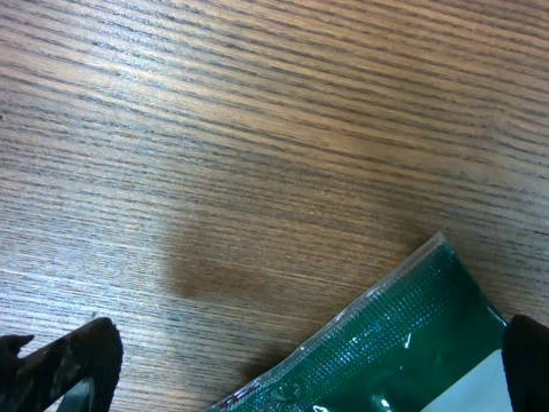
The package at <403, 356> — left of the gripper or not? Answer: No
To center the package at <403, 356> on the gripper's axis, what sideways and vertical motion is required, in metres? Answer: You'd move 0.030 metres to the right and 0.024 metres down.
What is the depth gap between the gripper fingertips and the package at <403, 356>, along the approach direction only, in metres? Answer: Something like 0.016 metres.
